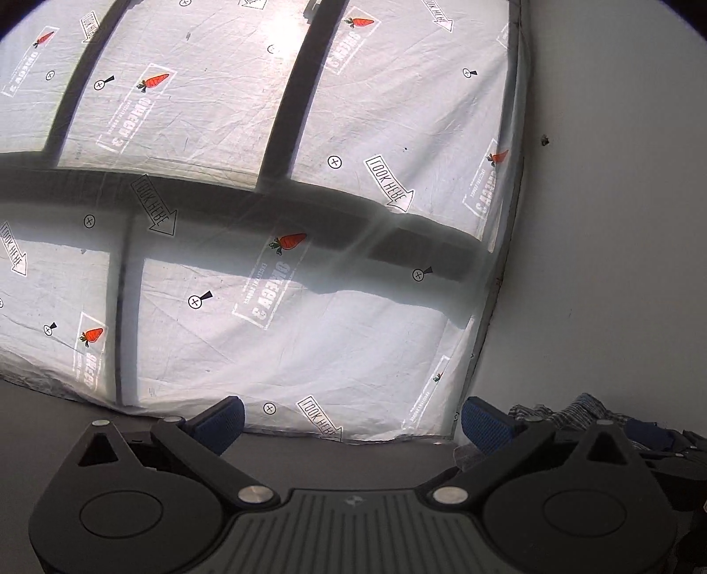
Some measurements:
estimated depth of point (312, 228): 62.3 centimetres
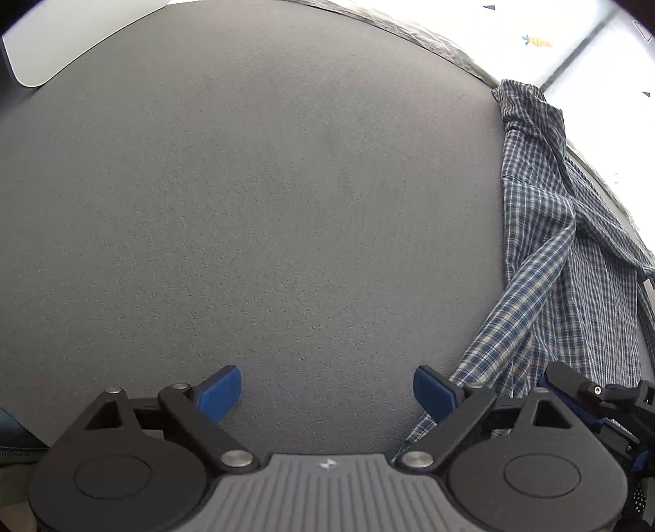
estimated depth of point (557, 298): 24.6 centimetres
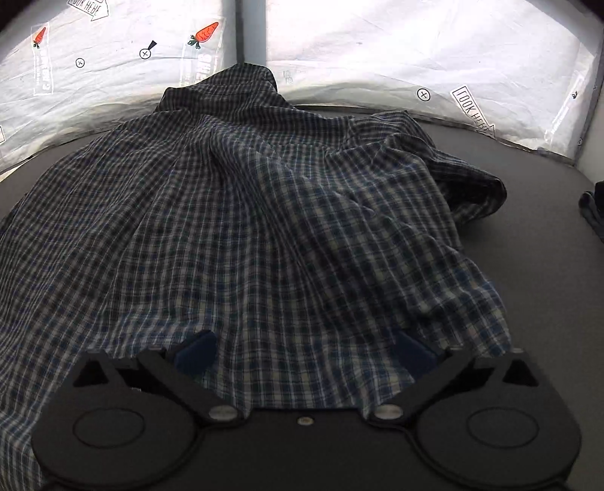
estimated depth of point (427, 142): 30.8 centimetres
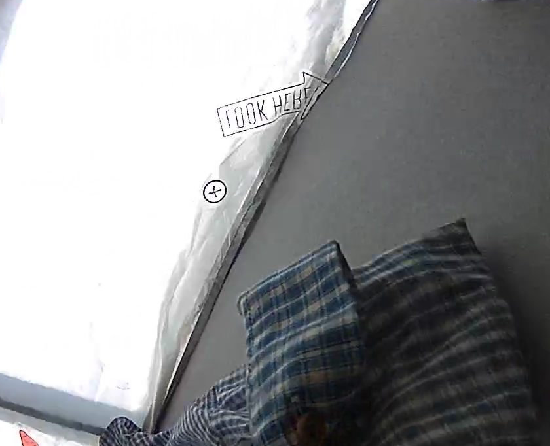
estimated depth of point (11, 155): 47.6 centimetres
